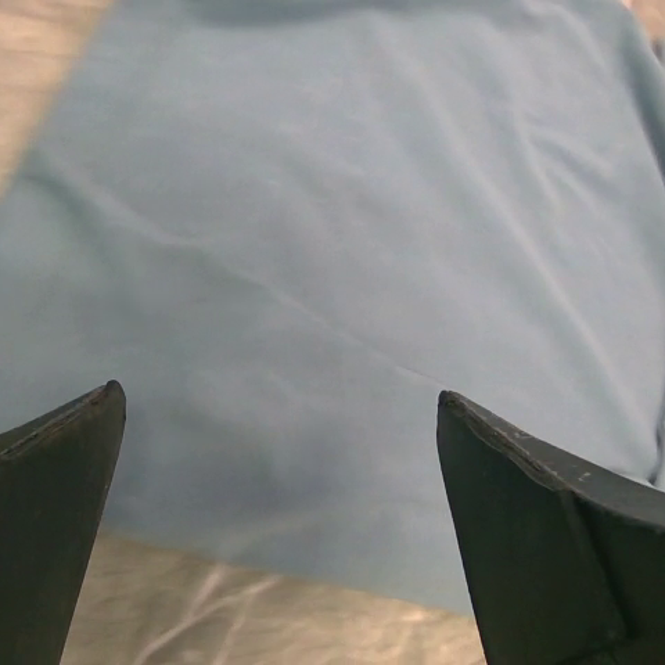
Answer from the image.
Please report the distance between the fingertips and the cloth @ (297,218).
4.4 inches
